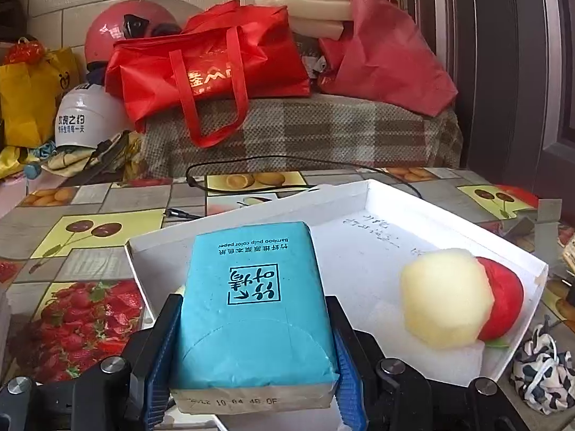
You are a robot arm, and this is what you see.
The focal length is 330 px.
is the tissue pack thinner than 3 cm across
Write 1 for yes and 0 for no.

0

